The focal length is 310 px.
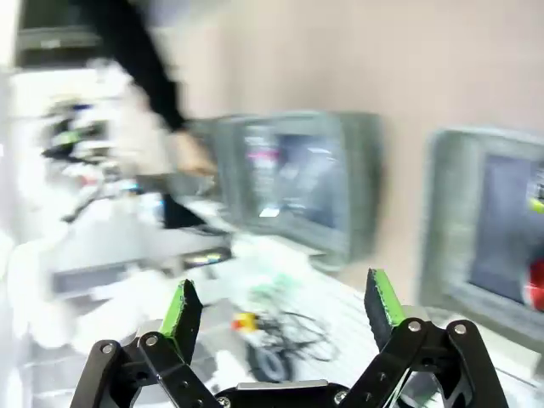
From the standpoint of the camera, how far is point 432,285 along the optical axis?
347 millimetres

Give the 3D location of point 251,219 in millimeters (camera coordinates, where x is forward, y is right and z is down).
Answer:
(636, -44, 19)

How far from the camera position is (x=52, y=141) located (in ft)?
13.99

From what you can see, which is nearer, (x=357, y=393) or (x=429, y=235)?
(x=357, y=393)

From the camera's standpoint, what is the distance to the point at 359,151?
1.281 feet

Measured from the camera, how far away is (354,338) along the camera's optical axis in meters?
0.71

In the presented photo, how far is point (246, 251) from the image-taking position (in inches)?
40.03

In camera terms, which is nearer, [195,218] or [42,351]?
[195,218]

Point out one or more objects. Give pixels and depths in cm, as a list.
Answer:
- basket (450, 220): 32.9 cm

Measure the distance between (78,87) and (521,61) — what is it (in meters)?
5.71

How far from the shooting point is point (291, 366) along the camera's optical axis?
94.7 centimetres

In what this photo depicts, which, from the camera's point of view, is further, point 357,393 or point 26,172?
point 26,172

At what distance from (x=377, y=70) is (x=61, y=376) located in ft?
13.83

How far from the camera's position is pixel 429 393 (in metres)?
0.48

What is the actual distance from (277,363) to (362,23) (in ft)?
3.15

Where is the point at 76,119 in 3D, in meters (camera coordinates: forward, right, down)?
(4.403, -3.361, -1.558)

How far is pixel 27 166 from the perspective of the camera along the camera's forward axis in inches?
162.39

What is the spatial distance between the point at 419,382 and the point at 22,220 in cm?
612.5
